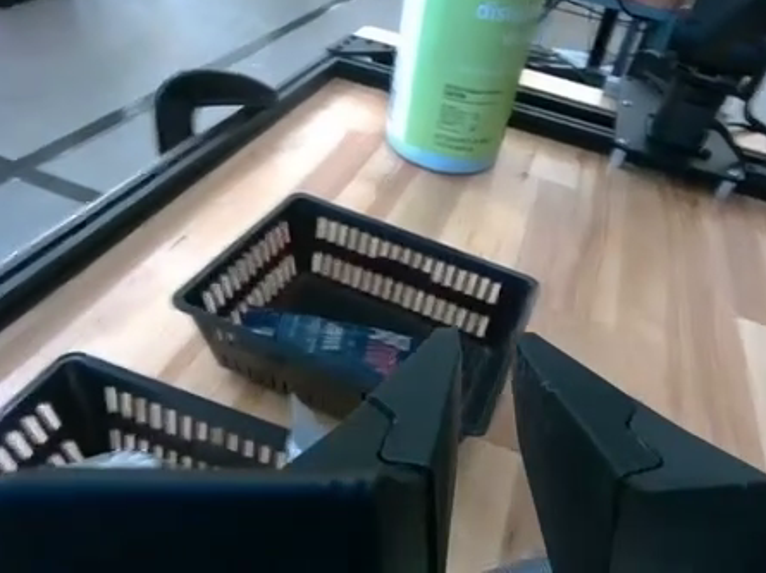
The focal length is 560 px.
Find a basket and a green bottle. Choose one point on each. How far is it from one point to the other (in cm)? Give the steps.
Basket: pixel (329, 264), depth ≈ 34.7 cm
Green bottle: pixel (470, 19), depth ≈ 40.7 cm
Gap in the image plane ≈ 20.1 cm
Depth gap = 40.7 - 34.7 = 6.0 cm
Total distance = √(gap in the image plane² + depth gap²) = √(20.1² + 6.0²) = 21.0 cm
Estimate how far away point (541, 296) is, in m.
0.383
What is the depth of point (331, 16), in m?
3.364
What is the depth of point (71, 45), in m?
2.524
